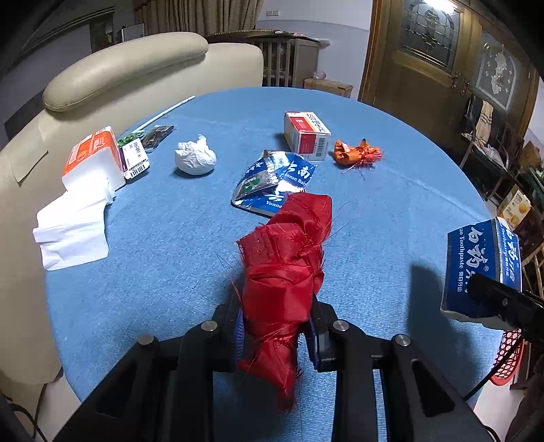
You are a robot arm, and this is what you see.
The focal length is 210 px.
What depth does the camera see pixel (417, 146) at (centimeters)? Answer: 37.3 centimeters.
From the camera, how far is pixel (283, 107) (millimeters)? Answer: 435 millimeters.
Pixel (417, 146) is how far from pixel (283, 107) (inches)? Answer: 13.2 inches.
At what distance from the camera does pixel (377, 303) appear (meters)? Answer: 0.158 meters.
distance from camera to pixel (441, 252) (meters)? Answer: 0.191 meters.
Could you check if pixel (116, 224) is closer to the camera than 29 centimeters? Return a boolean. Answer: True
